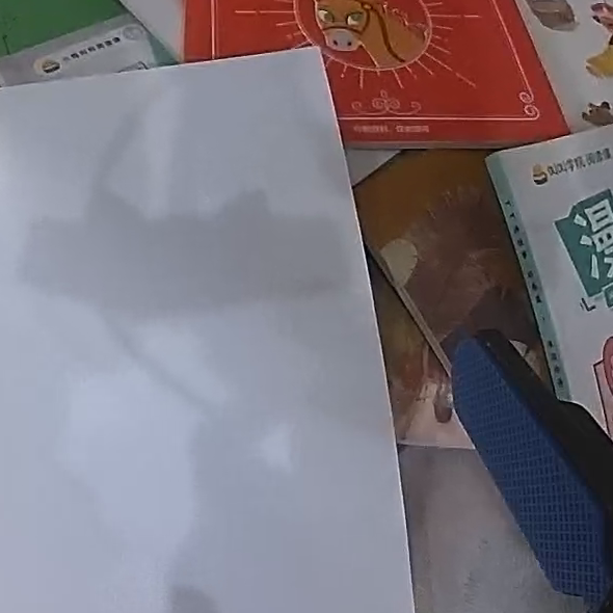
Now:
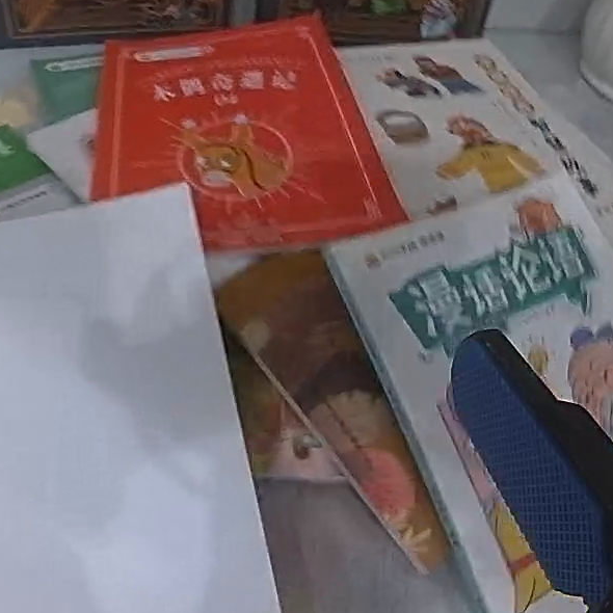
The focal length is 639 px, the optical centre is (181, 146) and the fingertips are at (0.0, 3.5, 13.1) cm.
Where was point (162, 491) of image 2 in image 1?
[266, 454]
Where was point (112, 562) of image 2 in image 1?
[195, 548]
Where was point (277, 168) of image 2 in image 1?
[415, 36]
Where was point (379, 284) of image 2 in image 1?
[547, 207]
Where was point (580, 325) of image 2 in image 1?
out of view
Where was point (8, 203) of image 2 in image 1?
[72, 51]
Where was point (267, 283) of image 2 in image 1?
[413, 190]
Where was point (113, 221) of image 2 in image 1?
[211, 90]
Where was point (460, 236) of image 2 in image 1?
out of view
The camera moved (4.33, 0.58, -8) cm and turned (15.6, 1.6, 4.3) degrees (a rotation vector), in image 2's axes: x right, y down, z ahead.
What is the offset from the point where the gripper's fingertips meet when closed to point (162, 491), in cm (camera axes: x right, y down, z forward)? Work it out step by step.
In image 1: (266, 454)
Lens distortion: large, but it has little effect on this depth
With the camera's turn undone = (266, 454) rotated by (-15.6, -1.6, -4.3) degrees = (297, 697)
Shift in y = 697 - 491 = 206 px
Pixels from centre = 697 - 146 = 551 px
Depth = (focal length * move down - pixels from centre * move ahead) / shift = (639 * 0.58 - 551 * (-8)) / 206 = (370.62 - (-4408)) / 206 = 4778.62 / 206 = 23.2 cm
Right of the camera ~ -0.8 cm
Down from the camera ~ 14.0 cm
Offset = (right, down, depth) - fingertips = (-0.8, 14.0, 23.2) - (0.0, 3.5, 13.1) = (-0.8, 10.5, 10.1) cm
Is that point where the fingertips would close? no
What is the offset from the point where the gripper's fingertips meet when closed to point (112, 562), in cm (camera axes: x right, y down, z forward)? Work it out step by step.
In image 1: (195, 548)
Lens distortion: large, but it has little effect on this depth
With the camera's turn undone = (195, 548) rotated by (-15.6, -1.6, -4.3) degrees = (224, 847)
Shift in y = 847 - 562 = 285 px
Pixels from centre = 847 - 146 = 701 px
Depth = (focal length * move down - pixels from centre * move ahead) / shift = (639 * 0.58 - 701 * (-8)) / 285 = (370.62 - (-5608)) / 285 = 5978.62 / 285 = 21.0 cm
Right of the camera ~ -2.7 cm
Down from the camera ~ 16.2 cm
Offset = (right, down, depth) - fingertips = (-2.7, 16.2, 21.0) - (0.0, 3.5, 13.1) = (-2.7, 12.7, 7.9) cm
Is that point where the fingertips would close? no
